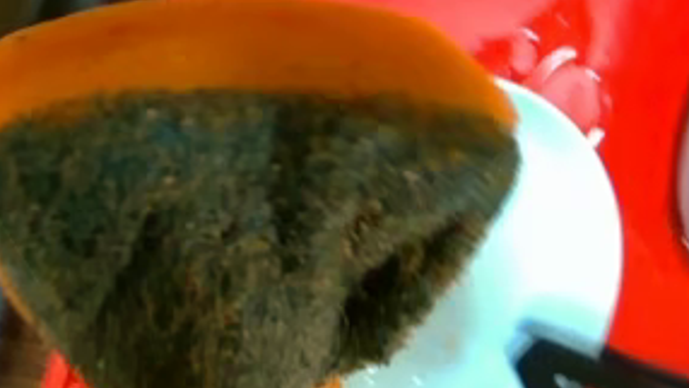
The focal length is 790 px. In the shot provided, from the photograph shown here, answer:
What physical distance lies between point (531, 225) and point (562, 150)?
0.093 feet

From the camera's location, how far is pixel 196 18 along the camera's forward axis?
82 millimetres

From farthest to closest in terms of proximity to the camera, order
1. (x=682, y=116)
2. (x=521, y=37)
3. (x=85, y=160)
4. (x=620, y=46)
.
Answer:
(x=682, y=116)
(x=620, y=46)
(x=521, y=37)
(x=85, y=160)

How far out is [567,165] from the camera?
27.4cm

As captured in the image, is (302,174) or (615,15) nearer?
(302,174)

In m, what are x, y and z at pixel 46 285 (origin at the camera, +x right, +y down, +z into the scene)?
(-0.029, 0.009, 0.073)

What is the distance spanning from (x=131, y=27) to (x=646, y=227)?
0.28m

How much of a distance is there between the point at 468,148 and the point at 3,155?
1.77 inches

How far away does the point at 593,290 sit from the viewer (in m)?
0.29

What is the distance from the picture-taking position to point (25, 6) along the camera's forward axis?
0.19 metres

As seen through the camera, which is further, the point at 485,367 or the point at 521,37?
the point at 485,367

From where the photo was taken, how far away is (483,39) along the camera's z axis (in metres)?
0.26

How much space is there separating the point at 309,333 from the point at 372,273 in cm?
1.1

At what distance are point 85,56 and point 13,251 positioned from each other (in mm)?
21

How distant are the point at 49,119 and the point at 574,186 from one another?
0.763ft

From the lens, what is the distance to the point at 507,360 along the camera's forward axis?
299 millimetres

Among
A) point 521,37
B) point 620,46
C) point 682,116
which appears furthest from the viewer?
point 682,116

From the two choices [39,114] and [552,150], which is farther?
[552,150]

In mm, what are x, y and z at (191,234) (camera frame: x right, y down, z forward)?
(-15, 4, 73)

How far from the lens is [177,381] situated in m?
0.07

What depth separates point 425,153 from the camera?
0.256ft

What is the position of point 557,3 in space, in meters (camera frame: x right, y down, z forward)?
(0.068, -0.062, 0.267)

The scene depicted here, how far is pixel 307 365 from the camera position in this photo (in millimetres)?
79
